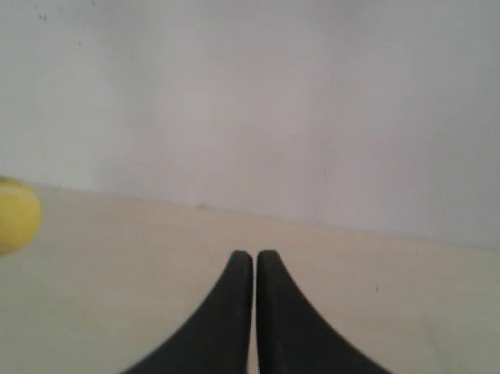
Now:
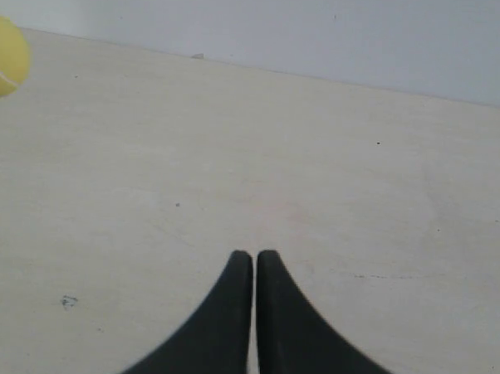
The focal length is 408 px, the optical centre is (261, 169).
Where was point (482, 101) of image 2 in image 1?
[475, 242]
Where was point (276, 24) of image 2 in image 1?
[277, 175]
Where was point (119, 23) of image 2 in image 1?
[135, 176]
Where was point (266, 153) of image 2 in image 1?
hidden
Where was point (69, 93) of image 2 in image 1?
[84, 244]
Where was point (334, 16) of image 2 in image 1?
[327, 168]
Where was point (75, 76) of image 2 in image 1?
[92, 227]
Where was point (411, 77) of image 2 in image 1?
[404, 220]
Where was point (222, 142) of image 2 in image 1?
hidden
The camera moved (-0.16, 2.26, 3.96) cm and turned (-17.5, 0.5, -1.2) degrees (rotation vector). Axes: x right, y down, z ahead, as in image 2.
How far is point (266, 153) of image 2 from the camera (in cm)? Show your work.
Same point in image 1: hidden, so can't triangulate
Estimated depth ≈ 47.6 cm
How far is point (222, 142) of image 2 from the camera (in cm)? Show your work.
Same point in image 1: hidden, so can't triangulate
Estimated depth ≈ 48.7 cm
